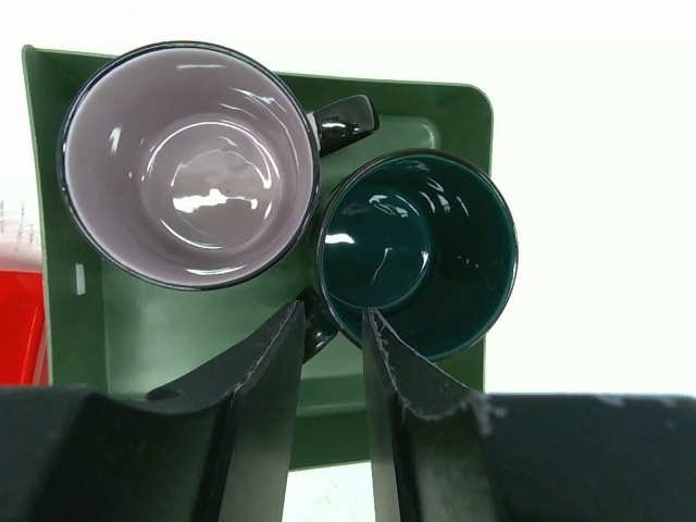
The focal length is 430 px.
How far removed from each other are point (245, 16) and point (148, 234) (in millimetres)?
142

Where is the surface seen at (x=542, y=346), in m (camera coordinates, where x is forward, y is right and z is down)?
(0.291, 0.134, 0.055)

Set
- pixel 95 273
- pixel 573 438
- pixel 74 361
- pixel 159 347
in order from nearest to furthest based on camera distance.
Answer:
1. pixel 573 438
2. pixel 74 361
3. pixel 95 273
4. pixel 159 347

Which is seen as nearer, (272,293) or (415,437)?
(415,437)

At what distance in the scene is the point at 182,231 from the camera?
0.589 feet

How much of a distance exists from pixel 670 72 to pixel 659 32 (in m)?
0.028

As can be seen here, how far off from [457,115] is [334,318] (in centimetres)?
13.3

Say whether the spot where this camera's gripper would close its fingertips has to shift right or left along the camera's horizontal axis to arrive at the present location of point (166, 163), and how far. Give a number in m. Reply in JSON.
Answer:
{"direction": "left", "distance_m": 0.070}

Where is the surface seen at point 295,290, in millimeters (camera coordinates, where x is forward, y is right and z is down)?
(250, -29, 15)

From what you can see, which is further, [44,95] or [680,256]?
[680,256]

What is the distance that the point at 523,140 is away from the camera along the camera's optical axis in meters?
0.276

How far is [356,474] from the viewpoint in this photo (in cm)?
27.0

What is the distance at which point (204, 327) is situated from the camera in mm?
241

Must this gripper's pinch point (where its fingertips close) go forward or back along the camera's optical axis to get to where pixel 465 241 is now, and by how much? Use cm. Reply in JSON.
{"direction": "forward", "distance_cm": 5.5}

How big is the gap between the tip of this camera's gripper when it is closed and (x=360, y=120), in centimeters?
8.4

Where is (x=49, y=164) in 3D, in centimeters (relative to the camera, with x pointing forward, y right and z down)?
(16.2, -11.4, -3.9)

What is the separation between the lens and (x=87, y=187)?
0.151 meters

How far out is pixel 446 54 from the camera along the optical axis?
260 mm

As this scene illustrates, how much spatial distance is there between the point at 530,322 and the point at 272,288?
6.82 inches

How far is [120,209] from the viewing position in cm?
16.4

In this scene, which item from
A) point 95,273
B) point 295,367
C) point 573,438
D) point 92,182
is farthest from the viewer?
point 95,273

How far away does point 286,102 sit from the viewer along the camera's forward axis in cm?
15.5

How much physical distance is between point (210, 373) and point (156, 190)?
11.7cm

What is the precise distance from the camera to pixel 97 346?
0.215 metres

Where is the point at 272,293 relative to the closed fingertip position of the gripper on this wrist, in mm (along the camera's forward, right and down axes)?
(98, -37, -1)

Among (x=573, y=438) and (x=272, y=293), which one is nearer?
(x=573, y=438)

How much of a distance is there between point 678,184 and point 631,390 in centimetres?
15.3
